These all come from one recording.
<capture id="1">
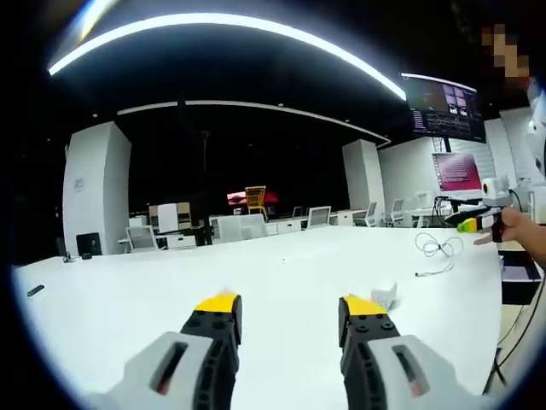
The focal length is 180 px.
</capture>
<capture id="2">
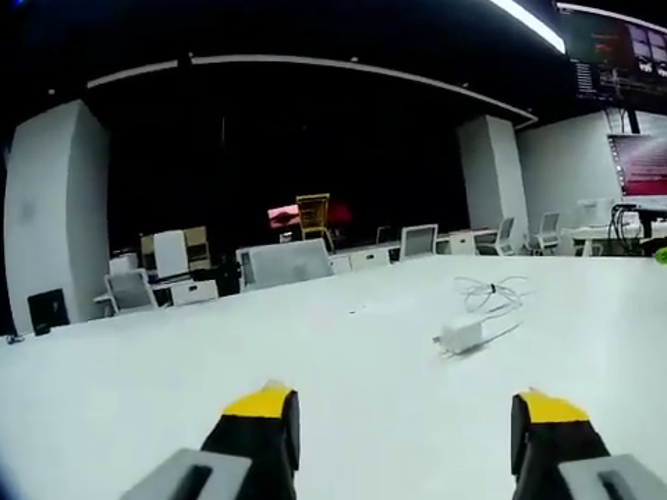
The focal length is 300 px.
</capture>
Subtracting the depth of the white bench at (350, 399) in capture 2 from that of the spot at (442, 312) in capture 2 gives 0.22 metres.
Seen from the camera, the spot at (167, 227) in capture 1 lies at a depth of 2.00 metres.
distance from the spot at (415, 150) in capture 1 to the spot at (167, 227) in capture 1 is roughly 5.49 metres
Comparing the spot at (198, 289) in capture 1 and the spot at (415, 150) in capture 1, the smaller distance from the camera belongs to the spot at (198, 289) in capture 1.
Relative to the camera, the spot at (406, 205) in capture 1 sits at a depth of 3.84 metres.
